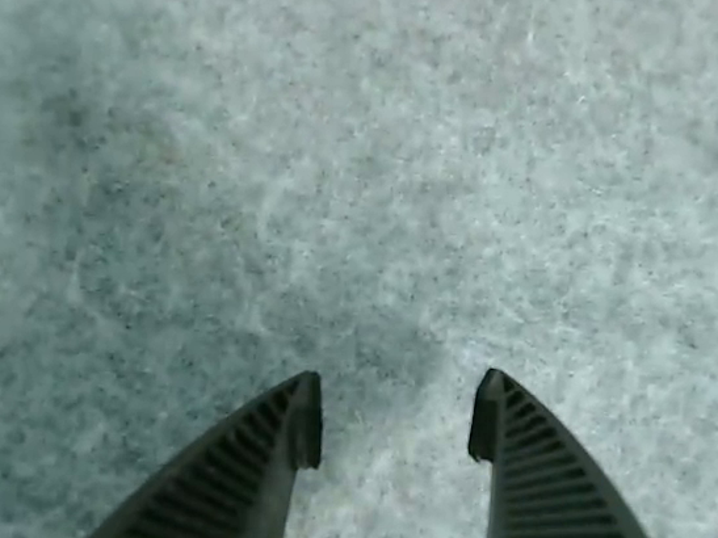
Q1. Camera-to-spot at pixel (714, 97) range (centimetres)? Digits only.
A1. 18.4

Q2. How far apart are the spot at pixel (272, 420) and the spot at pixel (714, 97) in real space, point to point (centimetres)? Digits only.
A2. 16.7

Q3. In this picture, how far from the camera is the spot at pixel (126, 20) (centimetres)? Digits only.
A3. 16.9

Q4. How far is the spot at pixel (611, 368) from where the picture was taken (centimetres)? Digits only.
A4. 15.3

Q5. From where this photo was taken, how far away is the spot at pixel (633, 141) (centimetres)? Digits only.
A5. 17.5

